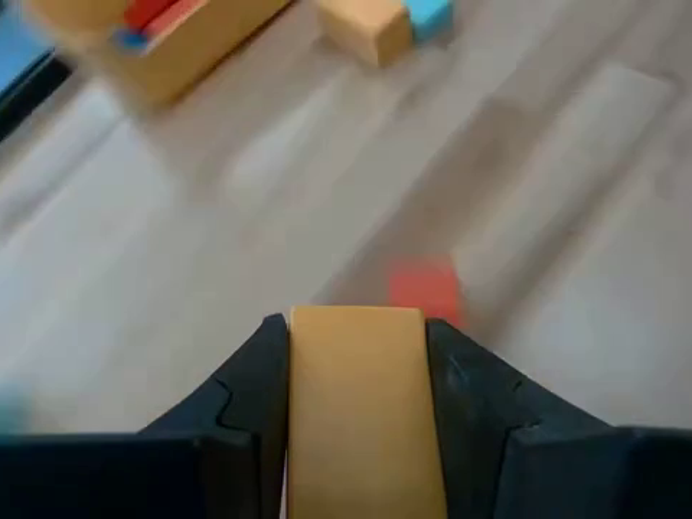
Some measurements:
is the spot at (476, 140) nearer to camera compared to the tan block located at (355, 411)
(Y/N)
N
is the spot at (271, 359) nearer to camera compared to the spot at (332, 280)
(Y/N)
Y
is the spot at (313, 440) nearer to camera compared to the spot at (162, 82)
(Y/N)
Y
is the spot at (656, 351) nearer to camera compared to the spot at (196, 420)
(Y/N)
N
